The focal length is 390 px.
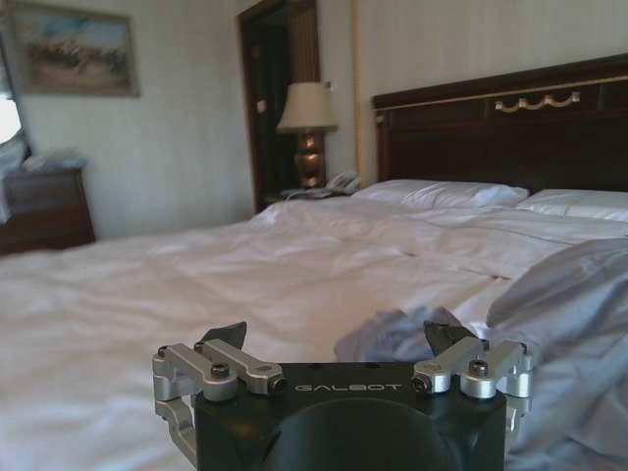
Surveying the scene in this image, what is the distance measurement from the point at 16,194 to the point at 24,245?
33.0cm

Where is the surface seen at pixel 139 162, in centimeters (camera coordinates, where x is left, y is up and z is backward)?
(150.6, 67.2, -330.4)

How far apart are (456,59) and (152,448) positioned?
2191mm

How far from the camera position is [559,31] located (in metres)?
1.648

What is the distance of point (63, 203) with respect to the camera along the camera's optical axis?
2593mm

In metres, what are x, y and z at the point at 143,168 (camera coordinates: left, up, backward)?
(1.486, 0.627, -3.336)

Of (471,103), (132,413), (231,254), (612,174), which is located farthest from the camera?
(471,103)

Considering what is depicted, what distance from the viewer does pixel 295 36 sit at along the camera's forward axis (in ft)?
9.761

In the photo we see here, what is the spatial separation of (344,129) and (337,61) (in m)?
0.466

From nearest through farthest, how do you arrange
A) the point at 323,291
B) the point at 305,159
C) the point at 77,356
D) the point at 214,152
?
1. the point at 77,356
2. the point at 323,291
3. the point at 305,159
4. the point at 214,152

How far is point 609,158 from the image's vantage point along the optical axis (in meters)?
1.564

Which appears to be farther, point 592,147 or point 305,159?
point 305,159

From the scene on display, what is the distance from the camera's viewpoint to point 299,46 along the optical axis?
116.59 inches

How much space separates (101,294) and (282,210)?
1.006 metres

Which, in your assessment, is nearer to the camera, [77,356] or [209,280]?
[77,356]

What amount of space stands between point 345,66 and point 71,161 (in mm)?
1979

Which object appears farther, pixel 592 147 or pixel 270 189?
pixel 270 189

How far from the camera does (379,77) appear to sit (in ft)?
8.048

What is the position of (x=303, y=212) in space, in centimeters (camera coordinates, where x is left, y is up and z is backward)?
(5.1, 12.2, -167.9)

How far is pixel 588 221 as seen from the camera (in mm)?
1088

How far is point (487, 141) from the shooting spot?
1.950m

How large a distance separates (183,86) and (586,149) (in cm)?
309.4

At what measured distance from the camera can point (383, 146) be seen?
2.460 meters
